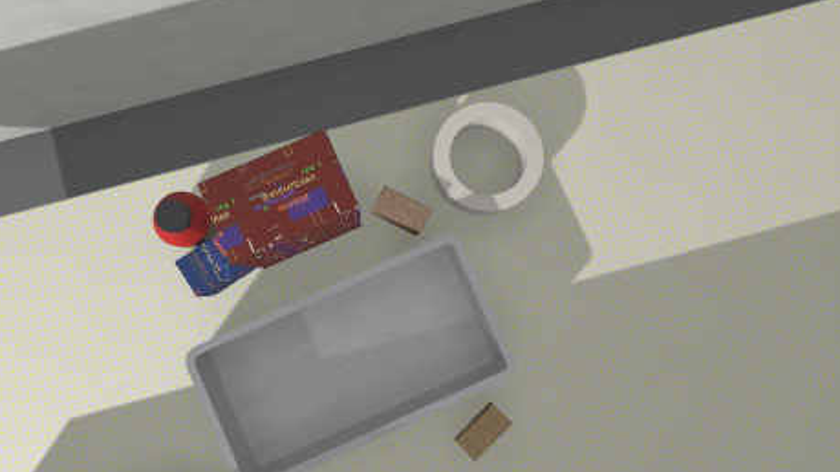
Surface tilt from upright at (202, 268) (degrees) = 90
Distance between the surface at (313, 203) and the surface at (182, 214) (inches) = 6
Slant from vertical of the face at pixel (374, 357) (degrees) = 90
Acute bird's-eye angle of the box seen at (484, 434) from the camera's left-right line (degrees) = 45
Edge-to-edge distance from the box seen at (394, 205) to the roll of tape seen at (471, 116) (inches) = 1
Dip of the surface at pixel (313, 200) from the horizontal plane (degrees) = 0
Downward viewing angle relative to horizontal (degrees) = 85
